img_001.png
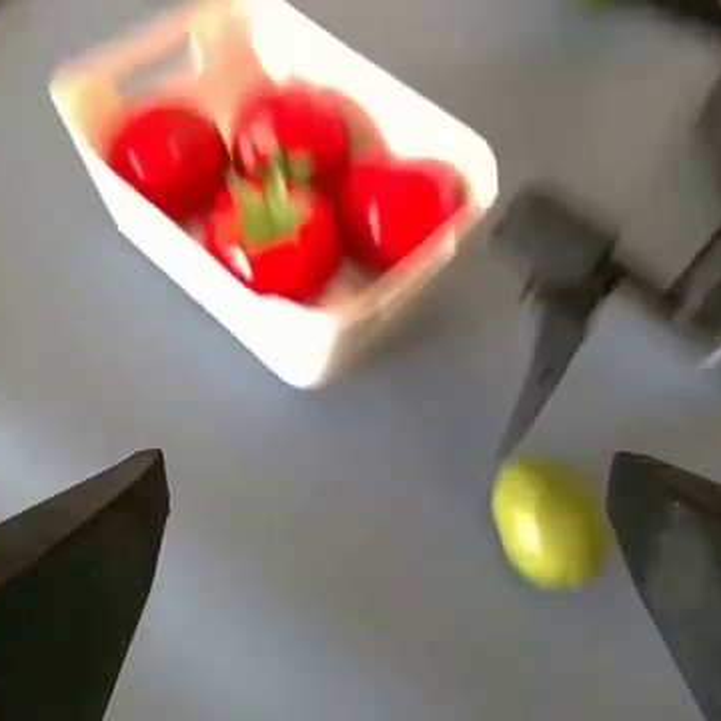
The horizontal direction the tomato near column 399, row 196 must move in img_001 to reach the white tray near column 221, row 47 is left.
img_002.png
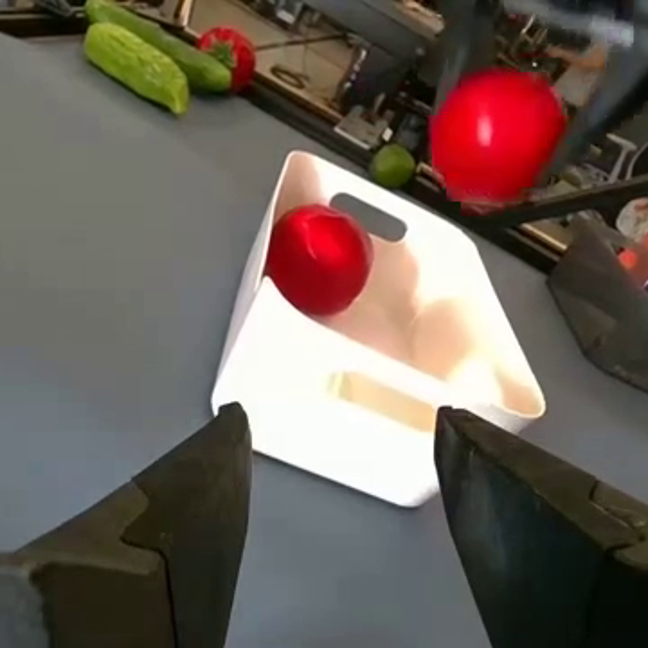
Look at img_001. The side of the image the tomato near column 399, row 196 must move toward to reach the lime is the right.
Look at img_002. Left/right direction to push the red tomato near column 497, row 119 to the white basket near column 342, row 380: left.
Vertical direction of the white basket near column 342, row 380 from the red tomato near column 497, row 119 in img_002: down
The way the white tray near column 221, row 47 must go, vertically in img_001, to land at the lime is down.
